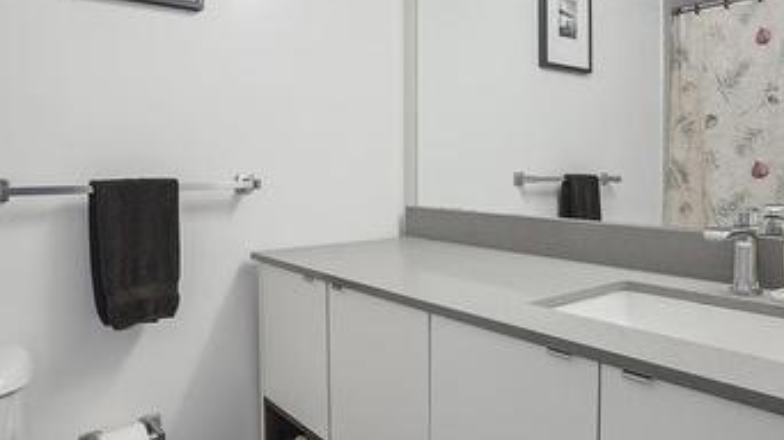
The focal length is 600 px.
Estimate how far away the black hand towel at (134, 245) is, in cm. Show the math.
Opposite edges: (133, 178), (135, 326)
Real size ≈ 34.2 cm
Size in the image = √((135 − 133)² + (326 − 178)²) = 148 px
Distance = focal length × real size ÷ size in the image = 600 × 34.2 ÷ 148 = 138.6 cm
